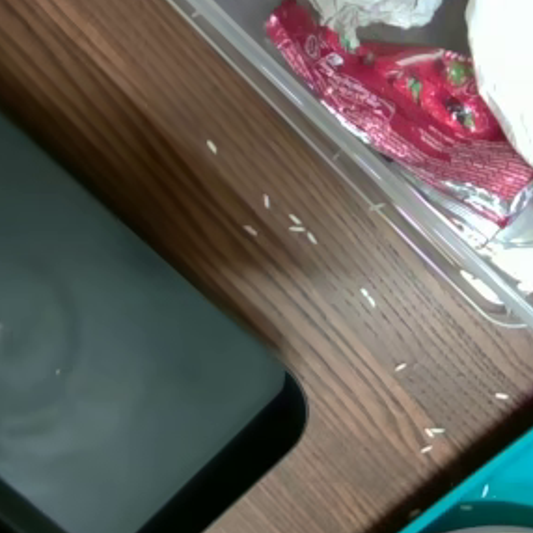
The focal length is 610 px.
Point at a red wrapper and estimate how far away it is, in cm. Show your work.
Pixel: (397, 92)
Edge pixels: (373, 146), (437, 49)
Size in the image = √((437 - 373)² + (146 - 49)²) = 116 px
Physical size ≈ 4.5 cm
Distance = focal length · physical size / size in the image = 610 · 4.5 / 116 = 23.7 cm
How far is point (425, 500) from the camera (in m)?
0.306
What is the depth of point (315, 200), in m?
0.276
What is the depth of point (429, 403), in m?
0.295
